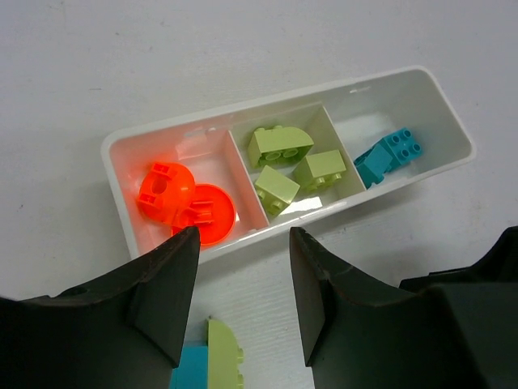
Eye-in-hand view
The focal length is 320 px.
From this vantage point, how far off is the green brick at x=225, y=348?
20.3 cm

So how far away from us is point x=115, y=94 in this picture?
27.6 cm

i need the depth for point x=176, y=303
10.8 cm

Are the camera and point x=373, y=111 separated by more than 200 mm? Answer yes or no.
Yes

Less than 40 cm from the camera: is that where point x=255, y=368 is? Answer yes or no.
Yes

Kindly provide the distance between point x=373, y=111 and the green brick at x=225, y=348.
26.2 cm

